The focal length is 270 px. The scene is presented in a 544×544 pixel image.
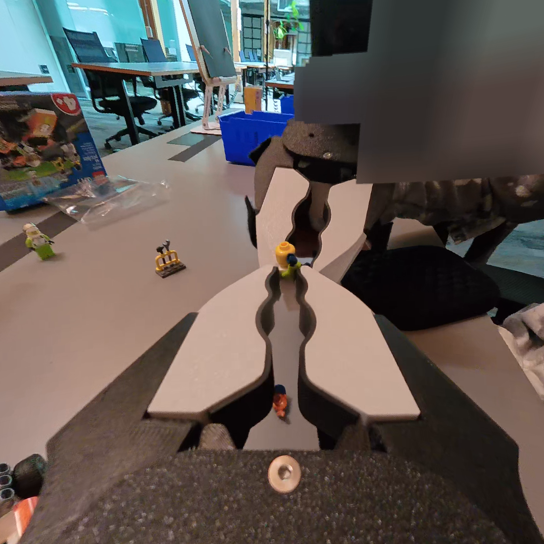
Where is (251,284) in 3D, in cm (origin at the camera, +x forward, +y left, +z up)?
(11.0, 0.8, -0.6)

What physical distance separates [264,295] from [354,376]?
0.046m

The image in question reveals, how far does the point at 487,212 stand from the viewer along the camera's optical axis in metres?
0.316

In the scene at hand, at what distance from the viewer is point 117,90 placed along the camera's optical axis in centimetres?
302.8

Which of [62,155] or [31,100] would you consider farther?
[62,155]

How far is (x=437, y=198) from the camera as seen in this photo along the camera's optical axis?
292 mm

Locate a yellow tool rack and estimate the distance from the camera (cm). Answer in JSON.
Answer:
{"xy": [169, 261], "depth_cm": 34.3}

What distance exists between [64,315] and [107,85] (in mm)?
3617

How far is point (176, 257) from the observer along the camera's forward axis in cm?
34.5

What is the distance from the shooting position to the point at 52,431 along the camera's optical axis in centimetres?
19.1

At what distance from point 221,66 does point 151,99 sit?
2757 millimetres

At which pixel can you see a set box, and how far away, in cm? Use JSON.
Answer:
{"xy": [27, 148], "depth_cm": 43.8}

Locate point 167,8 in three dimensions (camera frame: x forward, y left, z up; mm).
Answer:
(5020, 1735, 4452)

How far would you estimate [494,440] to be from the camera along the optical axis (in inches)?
2.10

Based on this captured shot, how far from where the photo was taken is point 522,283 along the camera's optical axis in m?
0.400

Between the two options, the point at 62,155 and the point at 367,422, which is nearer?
the point at 367,422

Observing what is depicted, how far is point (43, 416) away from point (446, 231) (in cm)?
66.3

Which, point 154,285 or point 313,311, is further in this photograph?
point 154,285

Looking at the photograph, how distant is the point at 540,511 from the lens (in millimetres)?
150

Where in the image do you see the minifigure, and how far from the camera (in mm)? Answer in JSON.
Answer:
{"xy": [290, 260], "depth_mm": 130}
